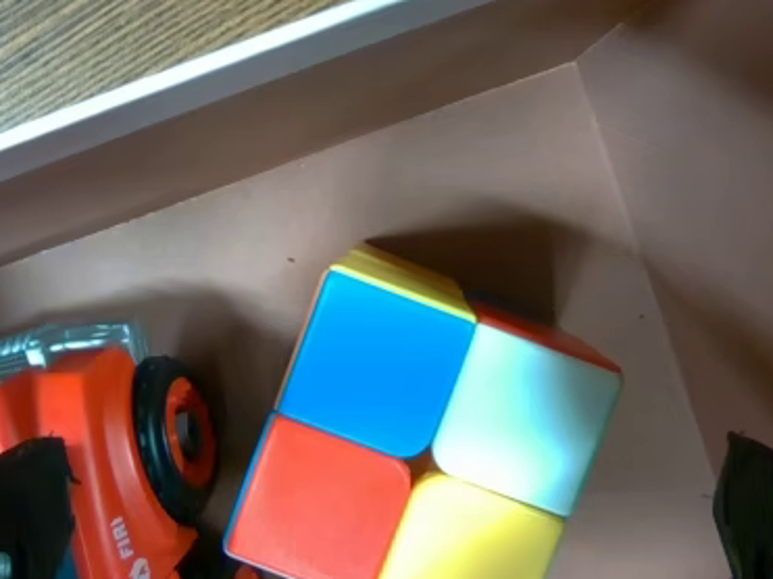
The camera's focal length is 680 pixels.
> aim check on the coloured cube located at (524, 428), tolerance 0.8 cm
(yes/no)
No
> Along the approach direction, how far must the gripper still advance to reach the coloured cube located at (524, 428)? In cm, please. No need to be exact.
1 cm
